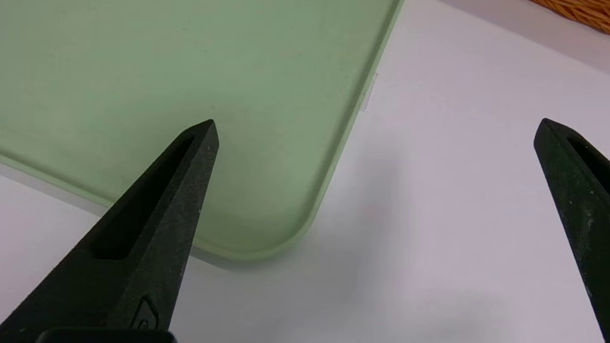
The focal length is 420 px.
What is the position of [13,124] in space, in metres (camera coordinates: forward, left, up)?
(0.216, 0.144, 0.024)

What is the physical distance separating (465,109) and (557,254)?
100 mm

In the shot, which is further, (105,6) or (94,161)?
(105,6)

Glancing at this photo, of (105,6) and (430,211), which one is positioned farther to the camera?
(105,6)

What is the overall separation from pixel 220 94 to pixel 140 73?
0.149ft

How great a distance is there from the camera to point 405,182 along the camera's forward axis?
0.758 ft

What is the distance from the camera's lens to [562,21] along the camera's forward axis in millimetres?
299

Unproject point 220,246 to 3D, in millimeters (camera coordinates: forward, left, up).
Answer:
(205, 40, -36)

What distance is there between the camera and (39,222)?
0.201 meters

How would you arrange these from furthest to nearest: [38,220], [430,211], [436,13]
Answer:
[436,13], [430,211], [38,220]

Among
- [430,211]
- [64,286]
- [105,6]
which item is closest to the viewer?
[64,286]

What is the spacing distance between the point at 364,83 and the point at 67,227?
172mm

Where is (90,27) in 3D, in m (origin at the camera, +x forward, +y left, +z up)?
(0.242, 0.122, 0.082)

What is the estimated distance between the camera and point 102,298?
69mm

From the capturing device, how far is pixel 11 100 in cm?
22.1

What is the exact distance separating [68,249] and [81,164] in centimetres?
4.1

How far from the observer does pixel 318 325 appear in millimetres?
197

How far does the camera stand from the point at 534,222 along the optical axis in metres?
0.231

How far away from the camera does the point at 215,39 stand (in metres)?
0.250

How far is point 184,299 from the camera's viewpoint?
195 mm

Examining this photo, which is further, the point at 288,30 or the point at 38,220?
the point at 288,30

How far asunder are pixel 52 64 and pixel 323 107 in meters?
0.148

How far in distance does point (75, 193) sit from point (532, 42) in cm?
30.4
